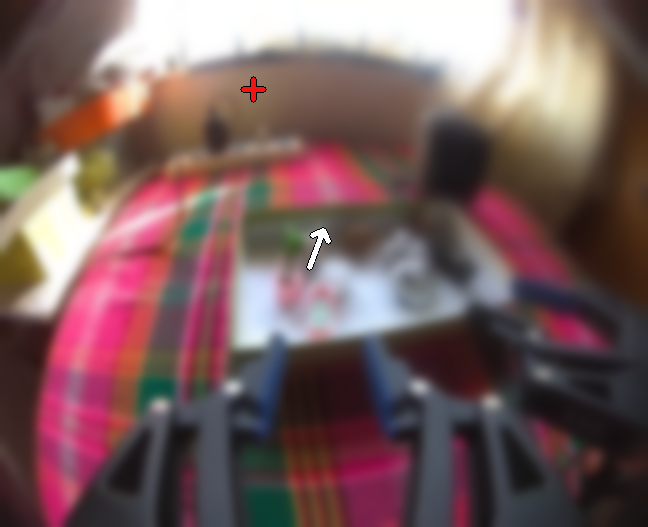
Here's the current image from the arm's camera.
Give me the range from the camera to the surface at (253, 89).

43.2 cm

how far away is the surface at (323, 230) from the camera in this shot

26.3 cm

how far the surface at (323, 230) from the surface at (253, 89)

43.7 cm

